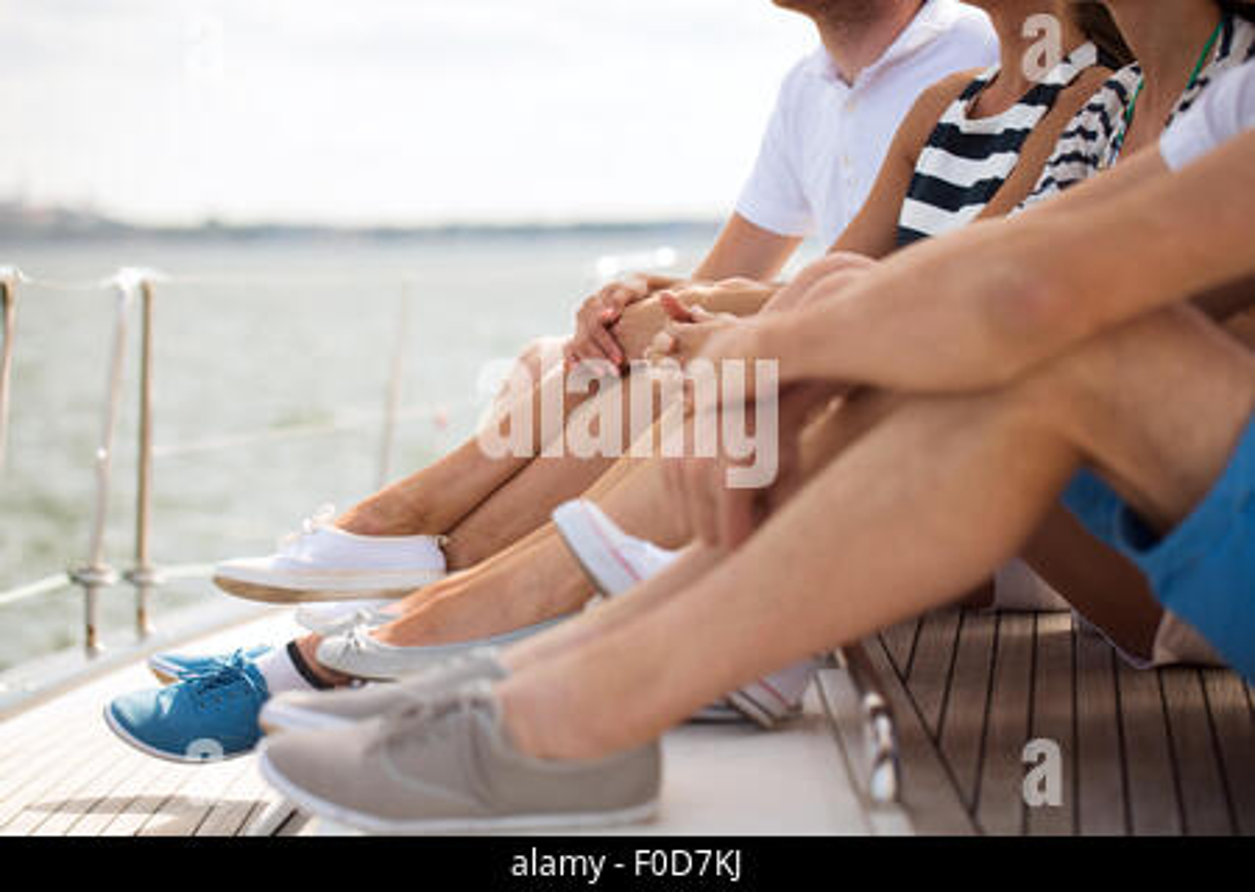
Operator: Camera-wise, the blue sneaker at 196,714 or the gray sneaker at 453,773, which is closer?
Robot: The gray sneaker
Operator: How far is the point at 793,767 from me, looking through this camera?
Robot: 6.0 feet
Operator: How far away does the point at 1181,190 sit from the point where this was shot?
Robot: 5.1 feet
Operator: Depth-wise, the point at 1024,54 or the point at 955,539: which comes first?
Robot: The point at 955,539
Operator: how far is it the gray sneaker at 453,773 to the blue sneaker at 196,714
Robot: 1.5 feet
